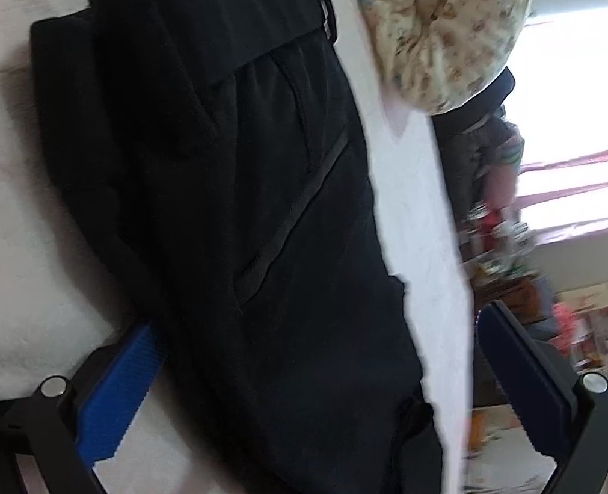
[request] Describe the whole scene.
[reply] A black garment lies on a pale, cloth-like surface, with the blue-padded fingers of a gripper on either side. A cream patterned fabric item sits near the top, and a blurry, cluttered area with a bright window is on the right. The view is tilted.
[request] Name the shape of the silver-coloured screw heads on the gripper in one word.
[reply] Round
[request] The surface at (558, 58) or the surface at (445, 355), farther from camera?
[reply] surface at (558, 58)
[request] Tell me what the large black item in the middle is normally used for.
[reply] It looks like a garment, which is normally worn on the body.
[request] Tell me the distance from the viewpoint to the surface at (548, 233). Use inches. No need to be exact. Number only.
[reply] 99
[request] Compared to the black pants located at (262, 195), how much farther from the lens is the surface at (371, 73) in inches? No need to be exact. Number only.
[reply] 15
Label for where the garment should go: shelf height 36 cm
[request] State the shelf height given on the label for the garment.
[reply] The shelf height on the label is 36 cm.
